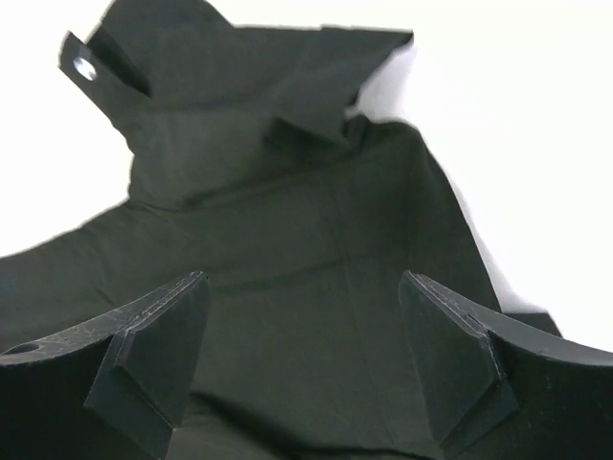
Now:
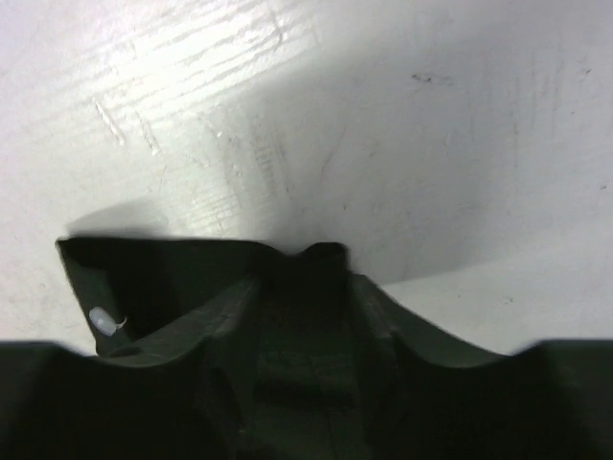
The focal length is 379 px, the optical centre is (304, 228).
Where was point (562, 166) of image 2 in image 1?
out of view
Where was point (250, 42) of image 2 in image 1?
out of view
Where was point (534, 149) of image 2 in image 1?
out of view
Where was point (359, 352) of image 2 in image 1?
on the gripper
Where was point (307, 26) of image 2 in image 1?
out of view
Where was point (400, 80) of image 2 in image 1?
out of view
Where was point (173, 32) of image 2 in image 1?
out of view
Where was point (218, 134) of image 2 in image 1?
out of view
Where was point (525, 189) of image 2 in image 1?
out of view
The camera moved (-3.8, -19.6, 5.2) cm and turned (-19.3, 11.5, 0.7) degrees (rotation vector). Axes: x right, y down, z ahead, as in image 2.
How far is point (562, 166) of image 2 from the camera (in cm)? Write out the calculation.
In image 1: out of view, so can't triangulate
Estimated depth ≈ 12.1 cm
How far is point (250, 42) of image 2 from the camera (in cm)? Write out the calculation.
In image 1: out of view, so can't triangulate
Estimated depth ≈ 10.5 cm
